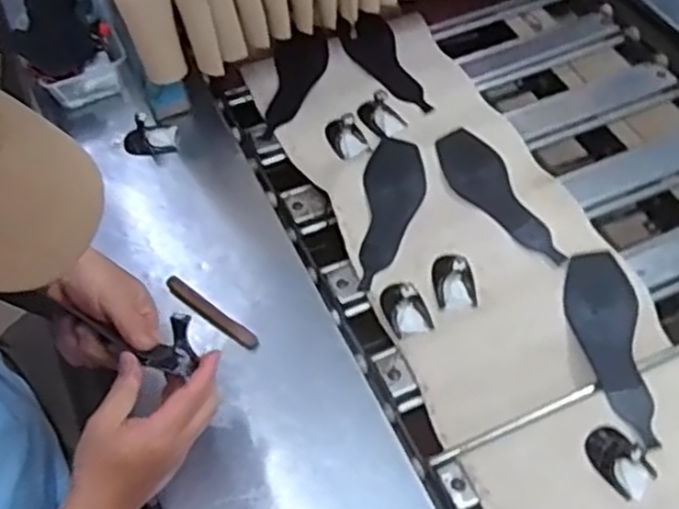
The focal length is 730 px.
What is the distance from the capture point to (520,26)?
1.217m

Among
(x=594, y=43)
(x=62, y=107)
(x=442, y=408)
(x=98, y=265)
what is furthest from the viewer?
(x=594, y=43)

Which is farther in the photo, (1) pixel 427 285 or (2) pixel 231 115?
(2) pixel 231 115

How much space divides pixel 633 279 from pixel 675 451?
0.682 feet

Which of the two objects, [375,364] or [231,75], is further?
[231,75]

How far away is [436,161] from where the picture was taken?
3.216 ft

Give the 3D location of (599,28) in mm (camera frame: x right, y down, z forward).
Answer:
(403, -350, 1143)

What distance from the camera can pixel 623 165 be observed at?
3.196ft

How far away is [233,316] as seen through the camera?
32.07 inches

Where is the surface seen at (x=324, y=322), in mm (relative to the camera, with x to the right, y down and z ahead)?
(-17, 76, 819)

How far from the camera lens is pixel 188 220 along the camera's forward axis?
91.1cm

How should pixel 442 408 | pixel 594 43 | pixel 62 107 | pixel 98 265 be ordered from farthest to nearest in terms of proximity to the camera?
pixel 594 43
pixel 62 107
pixel 442 408
pixel 98 265

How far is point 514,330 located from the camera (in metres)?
0.833

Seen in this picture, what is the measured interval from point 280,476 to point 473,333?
0.271 m

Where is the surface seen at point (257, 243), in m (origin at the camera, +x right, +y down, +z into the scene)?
(-0.100, -0.014, 0.890)

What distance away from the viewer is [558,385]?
2.608 feet

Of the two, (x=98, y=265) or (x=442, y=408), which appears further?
(x=442, y=408)

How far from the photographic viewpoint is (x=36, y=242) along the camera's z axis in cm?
42.8

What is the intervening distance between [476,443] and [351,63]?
598 millimetres

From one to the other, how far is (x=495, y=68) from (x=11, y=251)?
0.846 meters

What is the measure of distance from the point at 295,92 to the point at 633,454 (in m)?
0.664

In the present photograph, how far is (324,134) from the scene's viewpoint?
101.5 centimetres

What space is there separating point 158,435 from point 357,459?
0.216 m
